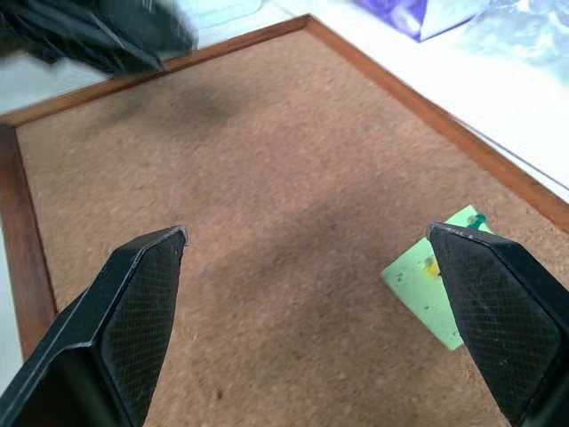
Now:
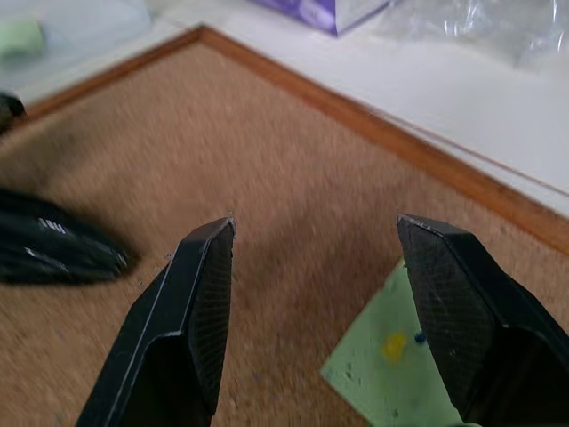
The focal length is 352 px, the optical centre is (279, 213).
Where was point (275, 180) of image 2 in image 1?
[360, 147]
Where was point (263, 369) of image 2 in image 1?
[342, 267]
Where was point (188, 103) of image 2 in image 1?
[294, 79]
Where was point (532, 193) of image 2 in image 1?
[561, 193]
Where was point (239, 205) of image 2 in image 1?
[331, 160]
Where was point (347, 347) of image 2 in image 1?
[401, 264]
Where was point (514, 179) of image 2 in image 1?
[549, 180]
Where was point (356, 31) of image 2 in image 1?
[438, 41]
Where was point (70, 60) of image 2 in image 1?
[194, 28]
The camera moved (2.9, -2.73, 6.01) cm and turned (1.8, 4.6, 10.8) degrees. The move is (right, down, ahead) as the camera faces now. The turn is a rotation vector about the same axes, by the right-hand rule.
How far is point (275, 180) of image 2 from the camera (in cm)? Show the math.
Same point in image 1: (360, 147)
Lens distortion: small
Corrected for the turn = (360, 147) rotated by (-1.8, -4.6, -10.8) degrees = (318, 148)
Shift in x = 318 - 275 = 43 px
Pixels from centre = 318 - 279 = 39 px
Depth = (focal length · move right - pixels from centre · move ahead) / shift = (352 · 2.9 - 39 · 6.01) / 43 = (1020.8 - 234.39) / 43 = 786.41 / 43 = 18.3 cm
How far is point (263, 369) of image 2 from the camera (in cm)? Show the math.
Same point in image 1: (342, 267)
Lens distortion: small
Corrected for the turn = (342, 267) rotated by (-1.8, -4.6, -10.8) degrees = (324, 268)
Shift in y = 268 - 369 = -101 px
Pixels from centre = 268 - 213 = 55 px
Depth = (focal length · move down - pixels from centre · move ahead) / shift = (352 · (-2.73) - 55 · 6.01) / (-101) = (-960.96 - 330.55) / (-101) = -1291.51 / (-101) = 12.8 cm
